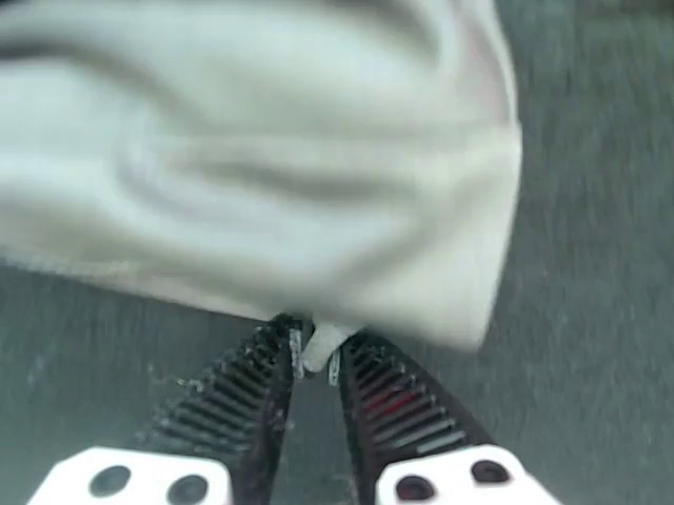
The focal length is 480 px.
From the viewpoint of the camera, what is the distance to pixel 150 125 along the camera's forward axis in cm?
13.0

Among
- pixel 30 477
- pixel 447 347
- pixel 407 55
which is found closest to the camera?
pixel 407 55

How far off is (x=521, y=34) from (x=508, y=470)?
0.101m

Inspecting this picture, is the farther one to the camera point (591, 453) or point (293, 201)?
point (591, 453)

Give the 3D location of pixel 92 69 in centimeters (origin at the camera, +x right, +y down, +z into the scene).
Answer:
(-6.4, -4.7, 12.8)

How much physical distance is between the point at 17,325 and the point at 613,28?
8.34 inches

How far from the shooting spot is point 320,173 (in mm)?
129

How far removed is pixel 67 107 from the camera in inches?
5.14

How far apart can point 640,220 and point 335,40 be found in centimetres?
10.1

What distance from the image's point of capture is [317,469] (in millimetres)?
196

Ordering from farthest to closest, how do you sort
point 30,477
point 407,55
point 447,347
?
point 30,477, point 447,347, point 407,55

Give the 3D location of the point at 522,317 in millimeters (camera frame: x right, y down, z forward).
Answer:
(63, 24, 158)

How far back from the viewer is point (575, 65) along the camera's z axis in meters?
0.124

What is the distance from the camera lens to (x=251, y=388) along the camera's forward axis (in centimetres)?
9.9

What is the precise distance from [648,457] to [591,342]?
6.4 cm

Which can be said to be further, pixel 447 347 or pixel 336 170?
pixel 447 347

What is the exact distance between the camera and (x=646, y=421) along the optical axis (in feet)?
0.575

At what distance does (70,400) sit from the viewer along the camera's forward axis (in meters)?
0.191

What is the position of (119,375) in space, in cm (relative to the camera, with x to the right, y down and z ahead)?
(-8.1, 4.9, 18.4)

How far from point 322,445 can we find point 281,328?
0.090 m

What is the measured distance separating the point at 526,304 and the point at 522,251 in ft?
0.065

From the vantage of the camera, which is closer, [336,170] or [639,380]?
[336,170]

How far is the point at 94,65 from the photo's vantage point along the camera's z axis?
0.127m
